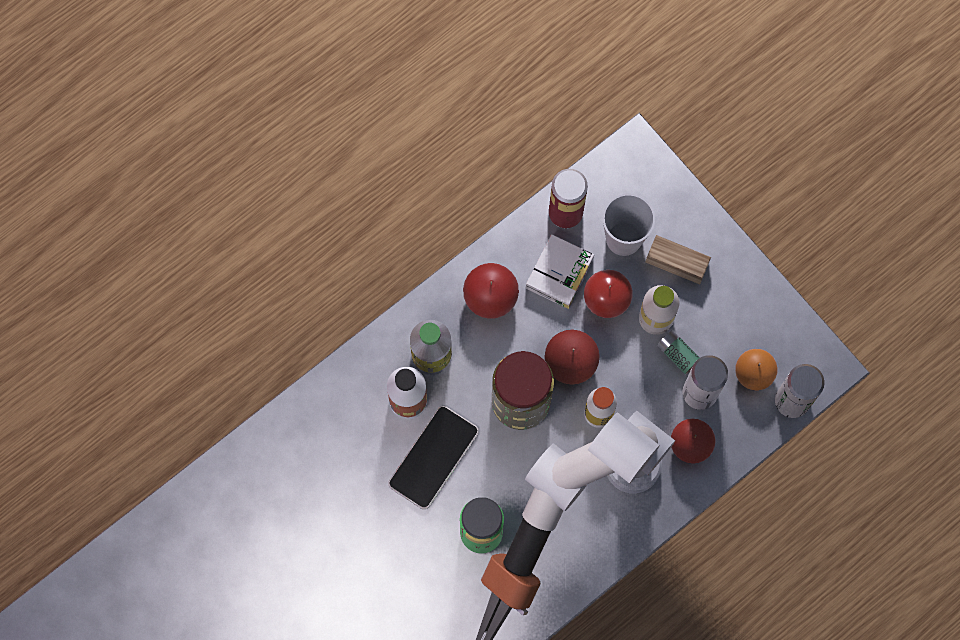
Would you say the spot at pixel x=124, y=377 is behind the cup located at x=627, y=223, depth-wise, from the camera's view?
yes
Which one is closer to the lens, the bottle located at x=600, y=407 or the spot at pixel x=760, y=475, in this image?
the bottle located at x=600, y=407
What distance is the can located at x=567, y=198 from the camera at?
9.8 ft
